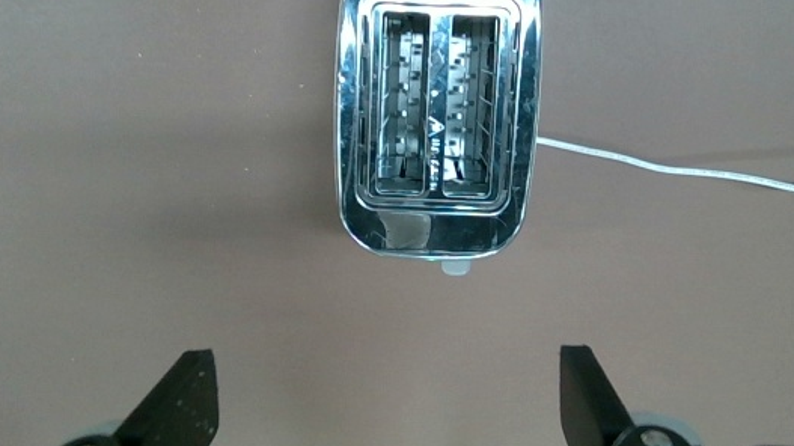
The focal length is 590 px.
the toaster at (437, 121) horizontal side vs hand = right
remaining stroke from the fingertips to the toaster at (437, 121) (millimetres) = 293
